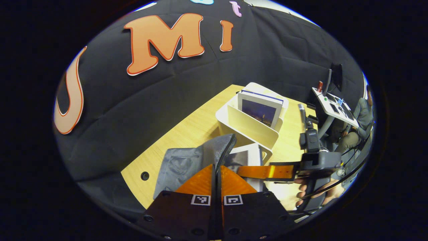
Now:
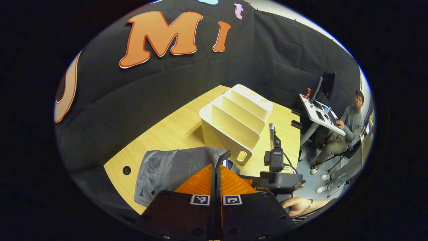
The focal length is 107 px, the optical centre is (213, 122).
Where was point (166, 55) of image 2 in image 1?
[174, 59]
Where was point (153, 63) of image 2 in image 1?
[162, 68]
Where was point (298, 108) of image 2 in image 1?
[313, 102]
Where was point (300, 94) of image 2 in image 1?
[313, 88]
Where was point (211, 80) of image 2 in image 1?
[223, 80]
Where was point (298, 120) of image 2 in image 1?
[314, 115]
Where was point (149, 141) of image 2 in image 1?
[166, 146]
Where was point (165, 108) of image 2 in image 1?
[180, 112]
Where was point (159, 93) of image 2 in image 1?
[173, 97]
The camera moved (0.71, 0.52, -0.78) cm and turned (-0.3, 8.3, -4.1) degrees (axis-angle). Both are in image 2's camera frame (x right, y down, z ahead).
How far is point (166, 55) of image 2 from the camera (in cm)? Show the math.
Same point in image 1: (174, 59)
Lens distortion: too large to triangulate
Estimated depth ≈ 34.0 cm
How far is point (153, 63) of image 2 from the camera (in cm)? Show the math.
Same point in image 1: (162, 68)
Lens distortion: too large to triangulate
Estimated depth ≈ 32.3 cm
